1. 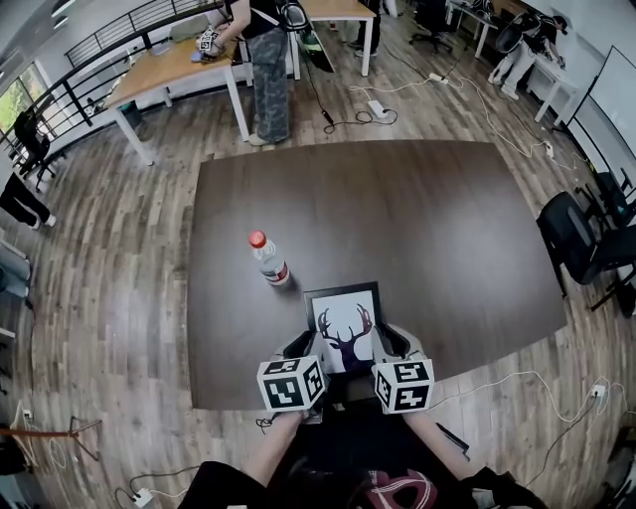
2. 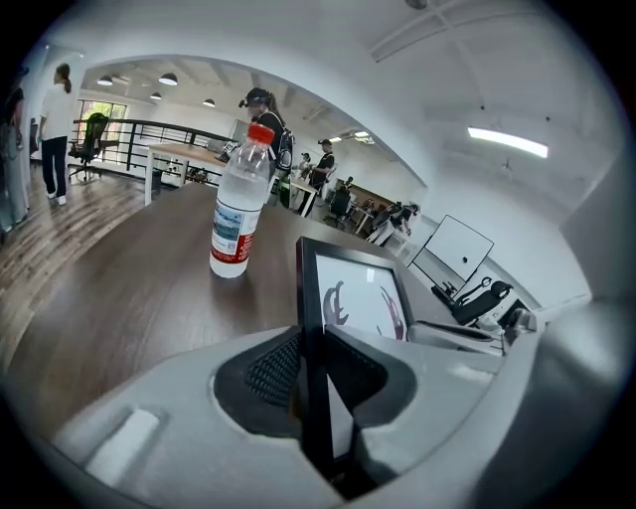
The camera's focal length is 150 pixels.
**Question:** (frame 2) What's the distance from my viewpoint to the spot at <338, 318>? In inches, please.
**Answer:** 5.0 in

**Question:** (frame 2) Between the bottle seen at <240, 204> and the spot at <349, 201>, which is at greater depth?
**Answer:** the spot at <349, 201>

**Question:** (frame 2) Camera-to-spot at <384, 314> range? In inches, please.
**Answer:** 5.8 in

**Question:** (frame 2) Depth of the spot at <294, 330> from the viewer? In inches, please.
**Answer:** 4.0 in

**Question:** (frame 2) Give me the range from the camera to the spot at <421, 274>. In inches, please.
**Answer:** 112.5 in

